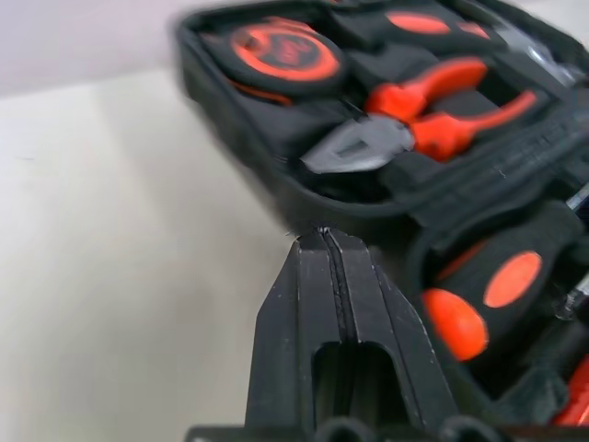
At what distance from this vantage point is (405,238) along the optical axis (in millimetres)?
123

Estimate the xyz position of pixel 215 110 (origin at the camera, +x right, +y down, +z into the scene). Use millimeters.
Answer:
(-32, -44, 144)

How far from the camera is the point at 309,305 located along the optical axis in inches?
2.48

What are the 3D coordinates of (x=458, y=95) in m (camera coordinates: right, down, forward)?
(0.082, -0.064, 0.182)

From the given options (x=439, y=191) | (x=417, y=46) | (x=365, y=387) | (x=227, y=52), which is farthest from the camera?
(x=417, y=46)

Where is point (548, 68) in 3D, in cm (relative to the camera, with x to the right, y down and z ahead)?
(15.3, -9.3, 21.7)

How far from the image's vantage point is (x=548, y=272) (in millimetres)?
113

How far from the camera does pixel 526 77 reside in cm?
20.0

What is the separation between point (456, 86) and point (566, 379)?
0.14m

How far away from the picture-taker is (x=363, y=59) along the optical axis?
174 millimetres

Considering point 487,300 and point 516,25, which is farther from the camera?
point 516,25

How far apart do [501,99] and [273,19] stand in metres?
0.13

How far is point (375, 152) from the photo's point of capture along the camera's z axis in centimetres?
13.3

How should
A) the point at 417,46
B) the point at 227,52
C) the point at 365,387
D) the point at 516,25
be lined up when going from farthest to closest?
the point at 516,25 → the point at 417,46 → the point at 227,52 → the point at 365,387

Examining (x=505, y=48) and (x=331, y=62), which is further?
(x=505, y=48)

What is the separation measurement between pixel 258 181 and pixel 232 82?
0.142 ft

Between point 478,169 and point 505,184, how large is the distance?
1.2cm

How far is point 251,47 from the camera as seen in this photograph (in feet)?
0.51

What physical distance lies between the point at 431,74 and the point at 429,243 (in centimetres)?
10.3

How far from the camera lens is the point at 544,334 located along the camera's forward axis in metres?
0.11

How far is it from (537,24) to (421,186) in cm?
20.8

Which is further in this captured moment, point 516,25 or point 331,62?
point 516,25

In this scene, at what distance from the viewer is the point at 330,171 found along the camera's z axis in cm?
12.6
